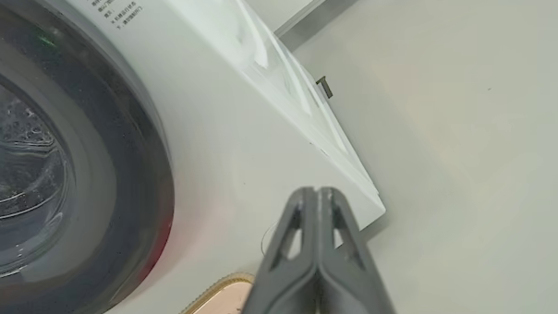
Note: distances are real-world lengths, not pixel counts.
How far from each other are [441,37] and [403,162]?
0.26 m

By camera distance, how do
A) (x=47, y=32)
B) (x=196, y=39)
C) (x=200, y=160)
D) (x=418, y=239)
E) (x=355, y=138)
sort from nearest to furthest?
(x=47, y=32), (x=196, y=39), (x=200, y=160), (x=418, y=239), (x=355, y=138)

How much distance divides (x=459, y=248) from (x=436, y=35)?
1.405 feet

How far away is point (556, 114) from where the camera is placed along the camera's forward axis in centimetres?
55.5

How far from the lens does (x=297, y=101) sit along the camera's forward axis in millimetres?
584

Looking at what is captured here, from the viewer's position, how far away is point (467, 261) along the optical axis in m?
0.51

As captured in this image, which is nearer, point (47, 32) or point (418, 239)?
point (47, 32)

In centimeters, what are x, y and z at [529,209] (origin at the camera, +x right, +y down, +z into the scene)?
(28.6, 5.9, 50.1)

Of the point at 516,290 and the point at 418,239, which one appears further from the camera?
the point at 418,239

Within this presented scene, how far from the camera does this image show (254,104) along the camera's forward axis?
45.9cm

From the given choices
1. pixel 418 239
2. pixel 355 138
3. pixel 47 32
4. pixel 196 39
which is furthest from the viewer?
pixel 355 138

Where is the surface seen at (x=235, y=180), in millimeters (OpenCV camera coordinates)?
(-49, 26, 503)

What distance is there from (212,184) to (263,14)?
606 millimetres

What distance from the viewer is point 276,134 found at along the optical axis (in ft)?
1.59

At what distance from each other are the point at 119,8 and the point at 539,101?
1.680ft

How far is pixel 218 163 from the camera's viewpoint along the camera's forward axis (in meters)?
0.49

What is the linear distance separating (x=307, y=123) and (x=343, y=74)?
40.8 cm

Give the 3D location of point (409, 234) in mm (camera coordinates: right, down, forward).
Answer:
(172, 101, 586)

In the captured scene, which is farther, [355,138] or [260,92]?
[355,138]

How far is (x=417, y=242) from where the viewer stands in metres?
0.57

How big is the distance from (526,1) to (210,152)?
56.9 centimetres

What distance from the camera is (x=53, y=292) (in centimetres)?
50.2

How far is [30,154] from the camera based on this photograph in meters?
0.48
